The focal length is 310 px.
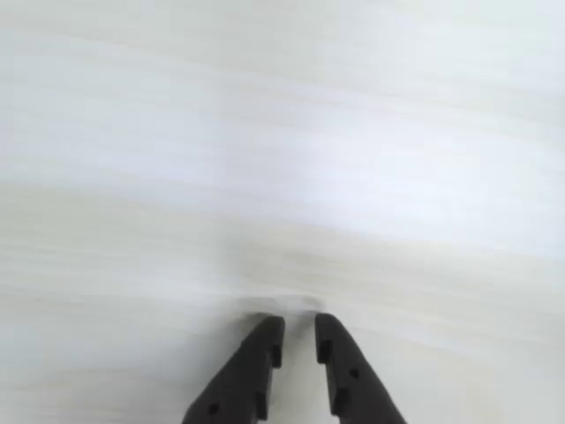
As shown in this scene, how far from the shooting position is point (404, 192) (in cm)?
12.5

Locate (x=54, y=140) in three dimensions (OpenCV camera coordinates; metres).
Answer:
(-0.080, -0.036, 0.121)

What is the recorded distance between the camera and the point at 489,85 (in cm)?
12.5

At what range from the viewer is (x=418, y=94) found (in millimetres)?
124

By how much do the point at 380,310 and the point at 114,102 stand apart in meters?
0.135

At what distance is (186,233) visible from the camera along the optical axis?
0.122 metres

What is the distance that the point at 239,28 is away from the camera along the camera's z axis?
12.2 cm

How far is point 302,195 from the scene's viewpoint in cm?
12.3

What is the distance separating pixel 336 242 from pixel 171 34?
0.105 metres

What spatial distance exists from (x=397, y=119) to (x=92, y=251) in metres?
0.133

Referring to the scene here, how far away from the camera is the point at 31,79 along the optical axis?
120mm

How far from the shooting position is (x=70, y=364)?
12.2 cm

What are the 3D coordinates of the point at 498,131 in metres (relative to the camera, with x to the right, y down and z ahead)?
(0.098, -0.041, 0.125)

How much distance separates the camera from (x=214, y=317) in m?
0.123

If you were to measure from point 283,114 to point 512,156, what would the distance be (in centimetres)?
9.6

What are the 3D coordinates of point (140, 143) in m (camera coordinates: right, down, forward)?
(-0.046, -0.035, 0.121)

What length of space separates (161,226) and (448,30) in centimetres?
14.1

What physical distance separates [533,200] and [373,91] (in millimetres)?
80
